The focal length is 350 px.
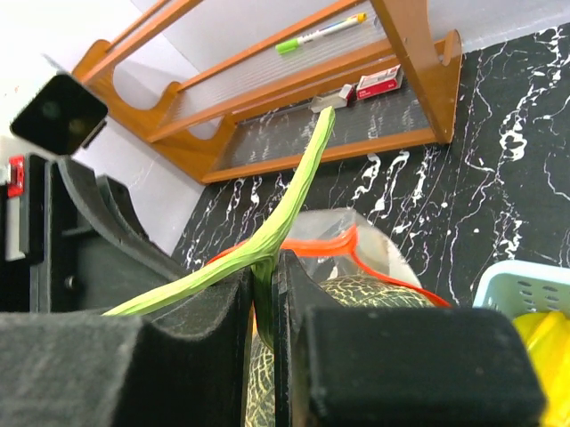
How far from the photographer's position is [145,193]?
2.242ft

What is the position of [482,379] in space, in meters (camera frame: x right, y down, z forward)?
(0.017, 0.014, 0.030)

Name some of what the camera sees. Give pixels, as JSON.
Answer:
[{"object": "rack", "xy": [294, 98]}]

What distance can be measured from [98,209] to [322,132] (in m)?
0.112

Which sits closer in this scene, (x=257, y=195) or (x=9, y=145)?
(x=9, y=145)

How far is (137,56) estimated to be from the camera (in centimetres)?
65.6

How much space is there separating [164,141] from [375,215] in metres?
0.426

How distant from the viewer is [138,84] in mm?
650

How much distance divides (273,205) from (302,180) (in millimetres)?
453

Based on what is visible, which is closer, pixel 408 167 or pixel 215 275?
pixel 215 275

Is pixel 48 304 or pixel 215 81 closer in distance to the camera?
pixel 48 304

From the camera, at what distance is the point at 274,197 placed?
23.14 inches

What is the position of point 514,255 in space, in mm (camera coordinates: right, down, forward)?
(213, 36, 323)

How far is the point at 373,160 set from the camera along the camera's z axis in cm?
49.4

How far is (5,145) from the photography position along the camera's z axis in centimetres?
16.6

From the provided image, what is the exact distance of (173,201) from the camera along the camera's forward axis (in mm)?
727

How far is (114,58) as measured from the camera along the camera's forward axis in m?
0.462

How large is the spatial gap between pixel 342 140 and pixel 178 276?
1.461ft
